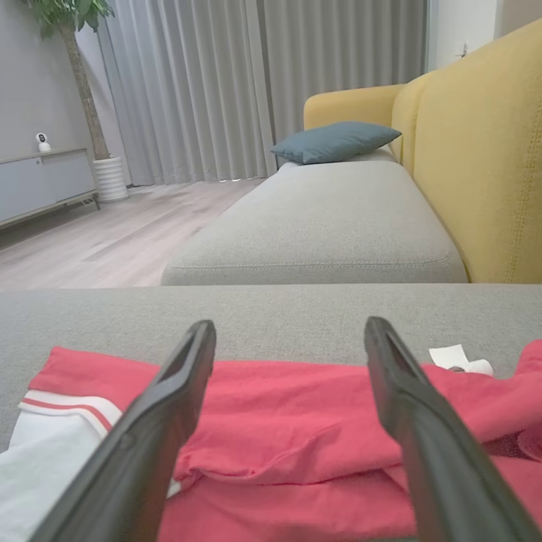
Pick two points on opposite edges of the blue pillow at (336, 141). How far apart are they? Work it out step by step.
True size ≈ 51.8 cm
Endpoints: (280, 156), (391, 128)
Size in pixels = √((391 - 280)² + (156 - 128)²) = 114 px
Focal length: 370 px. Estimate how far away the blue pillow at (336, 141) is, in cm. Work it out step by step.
Distance from the camera = focal length × true size / size in pixels = 370 × 51.8 / 114 = 168.1 cm
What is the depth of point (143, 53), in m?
3.451
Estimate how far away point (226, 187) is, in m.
3.424
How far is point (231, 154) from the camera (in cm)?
371.1
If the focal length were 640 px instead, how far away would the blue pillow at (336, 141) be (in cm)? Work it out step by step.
Distance from the camera = focal length × true size / size in pixels = 640 × 51.8 / 114 = 290.8 cm
